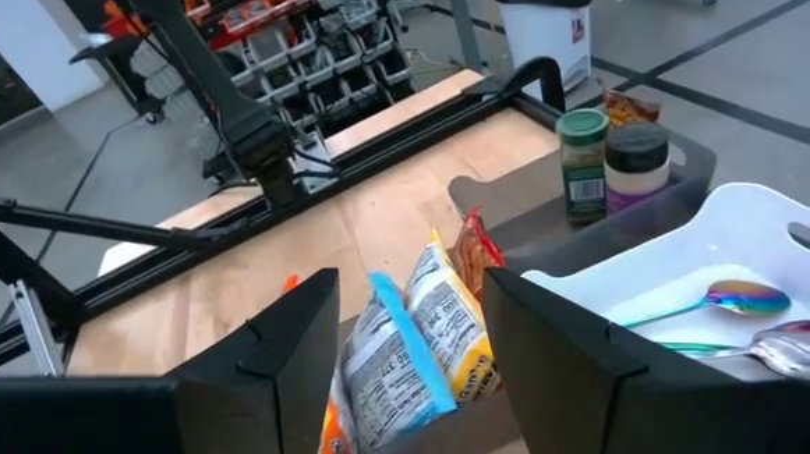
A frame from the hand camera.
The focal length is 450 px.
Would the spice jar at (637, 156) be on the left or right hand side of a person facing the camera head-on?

Left.

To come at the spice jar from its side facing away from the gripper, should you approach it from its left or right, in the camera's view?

Right.

